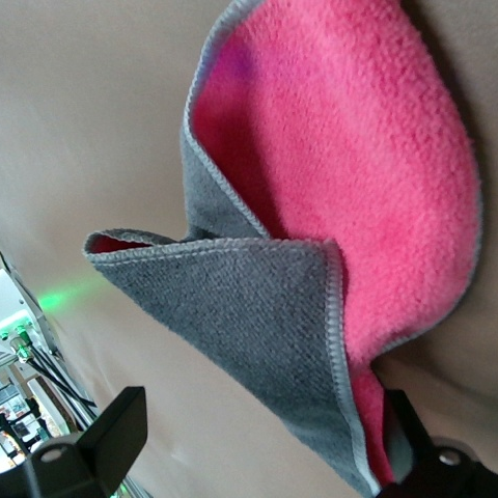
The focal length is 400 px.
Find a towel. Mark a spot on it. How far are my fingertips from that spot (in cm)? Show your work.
Where the fingertips would meet: pixel (268, 396), depth ≈ 16.4 cm
Towel: pixel (330, 244), depth ≈ 13.9 cm
Forward = object depth - fingertip depth = 13.9 - 16.4 = -2.5 cm
Right of the fingertips ≈ 2.3 cm
Down from the fingertips ≈ -6.2 cm
Straight-line distance = √(forward² + right² + down²) = √((-2.5)² + 2.3² + (-6.2)²) = 7.1 cm
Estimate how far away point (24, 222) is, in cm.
56.1
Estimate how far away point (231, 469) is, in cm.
37.7
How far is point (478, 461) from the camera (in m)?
0.105
